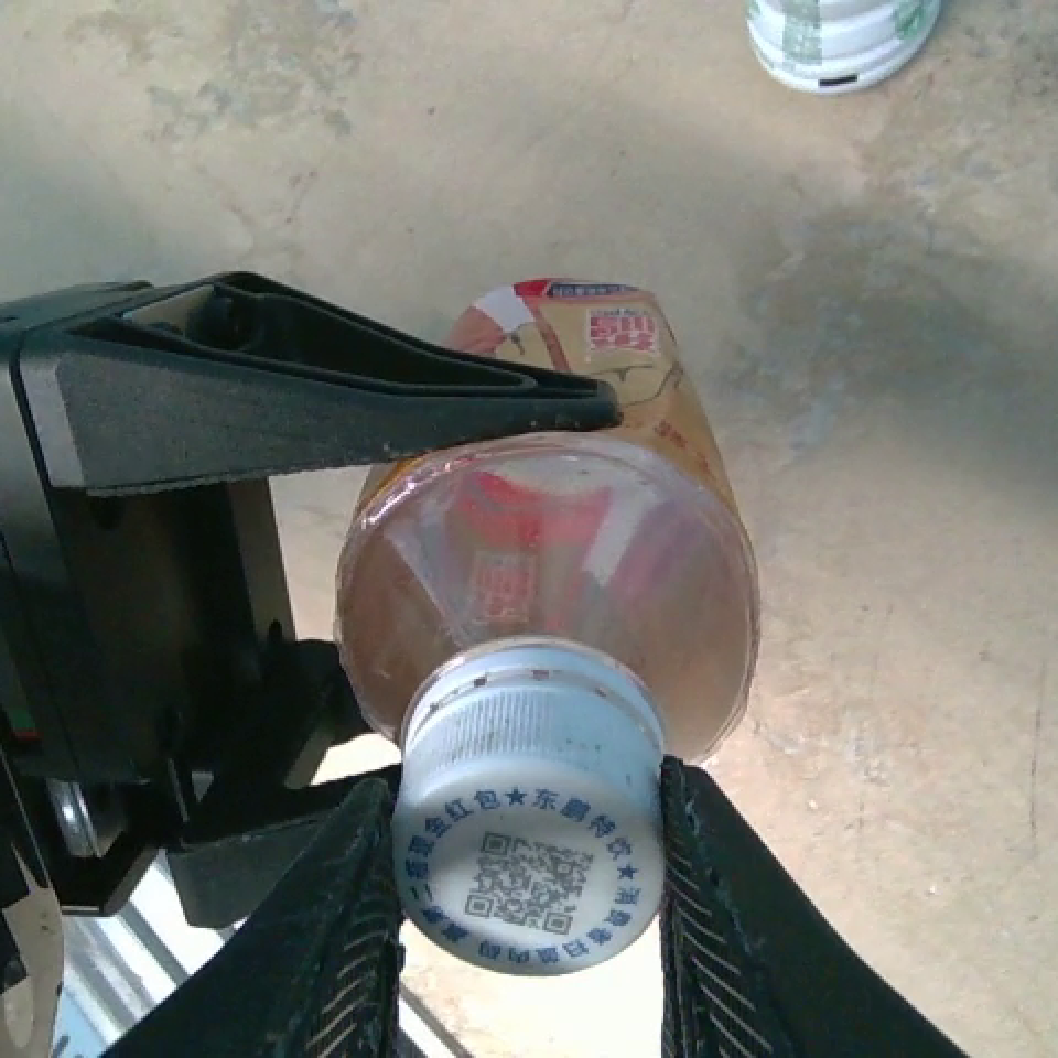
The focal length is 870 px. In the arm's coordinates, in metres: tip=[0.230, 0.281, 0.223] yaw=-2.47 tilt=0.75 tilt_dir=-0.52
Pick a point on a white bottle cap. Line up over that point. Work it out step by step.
White bottle cap: at (532, 849)
Going straight down, the gripper lands at: (533, 818)
Offset right in the image ≈ 0.003 m
Offset up in the image ≈ -0.001 m
Image right, in the arm's axes = (cos(yaw), sin(yaw)) = (cos(-2.47), sin(-2.47)) = (-0.783, -0.622)
Image up, in the arm's axes = (-sin(yaw), cos(yaw)) = (0.622, -0.783)
Move = offset right * image right + offset up * image up = 0.003 * (-0.783, -0.622) + (-0.001) * (0.622, -0.783) = (-0.003, -0.001) m
Target = tip + move = (0.230, 0.281) + (-0.003, -0.001) = (0.227, 0.280) m
Length of the move = sqrt((-0.003)^2 + (-0.001)^2) = 0.003 m
Lined up already (within 0.02 m)? 0.003 < 0.02, so yes
